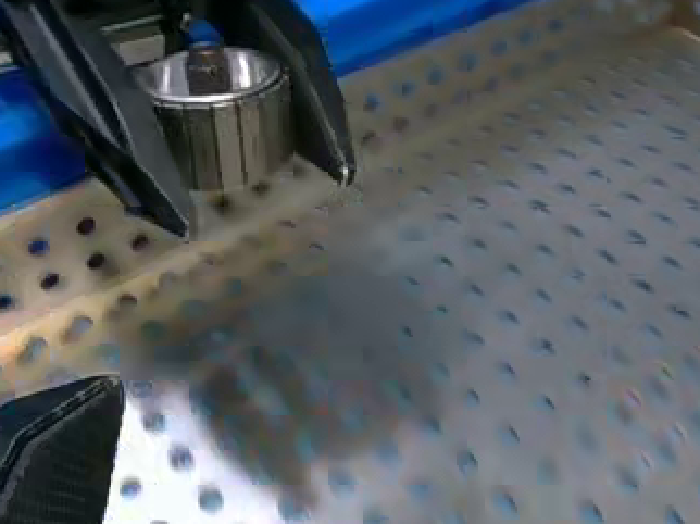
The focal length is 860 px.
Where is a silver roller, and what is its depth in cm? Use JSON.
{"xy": [220, 98], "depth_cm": 19.9}
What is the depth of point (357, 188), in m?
0.300
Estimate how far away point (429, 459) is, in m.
0.228
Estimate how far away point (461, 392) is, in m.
0.244
